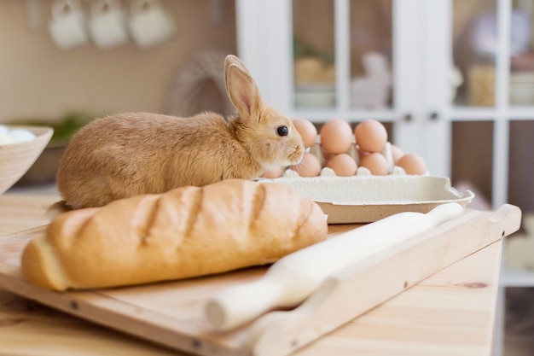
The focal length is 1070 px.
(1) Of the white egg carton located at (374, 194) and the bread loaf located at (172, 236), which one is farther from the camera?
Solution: the white egg carton
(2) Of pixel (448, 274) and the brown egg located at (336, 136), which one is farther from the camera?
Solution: the brown egg located at (336, 136)
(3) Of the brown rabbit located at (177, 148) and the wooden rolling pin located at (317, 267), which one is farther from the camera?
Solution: the brown rabbit
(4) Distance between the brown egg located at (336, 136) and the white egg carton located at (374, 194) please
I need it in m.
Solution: 0.102m
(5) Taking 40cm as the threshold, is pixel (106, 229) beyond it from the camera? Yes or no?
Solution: yes
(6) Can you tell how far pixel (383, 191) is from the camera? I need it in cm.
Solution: 124.6cm
